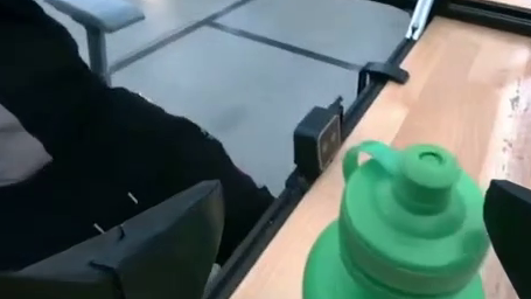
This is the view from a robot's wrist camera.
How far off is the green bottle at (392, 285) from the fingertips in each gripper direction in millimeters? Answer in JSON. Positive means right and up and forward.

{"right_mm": 11, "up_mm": -23, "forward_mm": -12}

